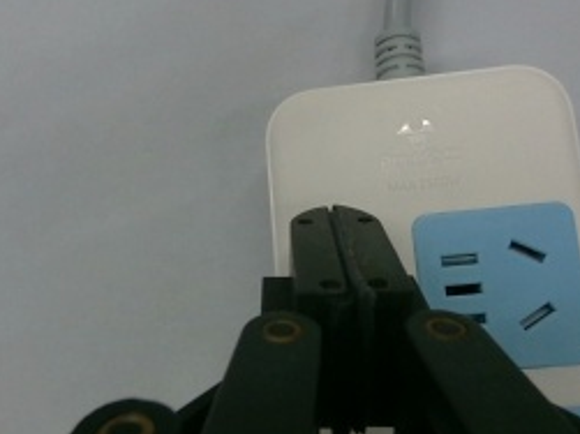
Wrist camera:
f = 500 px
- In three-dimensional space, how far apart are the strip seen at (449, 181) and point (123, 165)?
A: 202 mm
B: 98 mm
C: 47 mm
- B: 98 mm
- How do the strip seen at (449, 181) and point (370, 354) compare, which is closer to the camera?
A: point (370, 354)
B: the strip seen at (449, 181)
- A: point (370, 354)
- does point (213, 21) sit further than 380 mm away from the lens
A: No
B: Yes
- A: No
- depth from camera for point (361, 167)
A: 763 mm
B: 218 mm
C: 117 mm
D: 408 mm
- C: 117 mm
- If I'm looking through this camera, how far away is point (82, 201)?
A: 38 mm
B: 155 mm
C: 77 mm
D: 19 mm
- B: 155 mm
